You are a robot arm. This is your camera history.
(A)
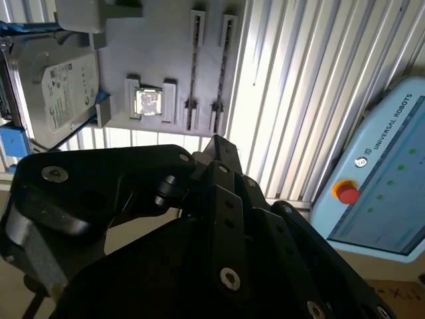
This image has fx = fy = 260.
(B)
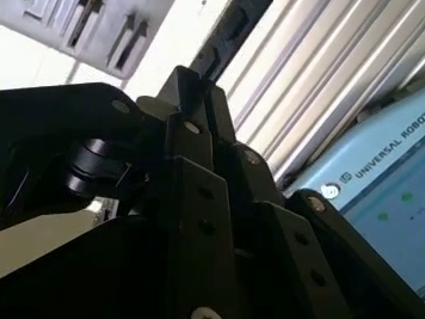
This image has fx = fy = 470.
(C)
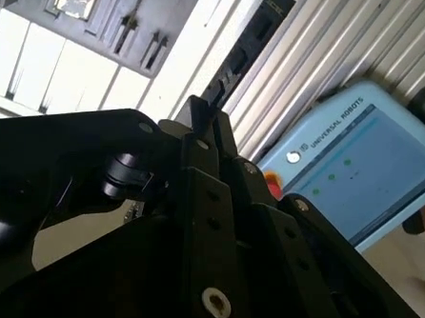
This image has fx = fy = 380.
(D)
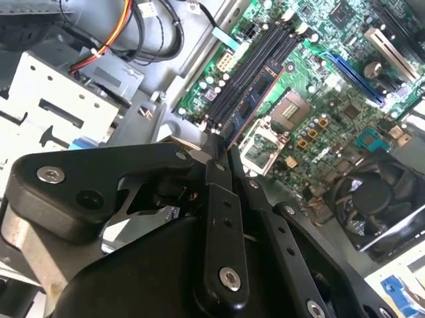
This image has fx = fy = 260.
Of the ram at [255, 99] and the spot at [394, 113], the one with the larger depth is the spot at [394, 113].
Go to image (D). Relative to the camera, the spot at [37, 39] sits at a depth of 0.21 meters.
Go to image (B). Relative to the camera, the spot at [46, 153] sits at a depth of 0.09 meters.
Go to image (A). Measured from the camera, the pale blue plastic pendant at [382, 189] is 0.40 meters away.
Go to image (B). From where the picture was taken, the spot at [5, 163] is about 0.08 meters away.
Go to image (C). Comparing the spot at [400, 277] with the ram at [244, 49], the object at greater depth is the spot at [400, 277].
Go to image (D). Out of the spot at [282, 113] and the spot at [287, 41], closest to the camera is the spot at [287, 41].
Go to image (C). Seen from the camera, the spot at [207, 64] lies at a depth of 0.42 meters.
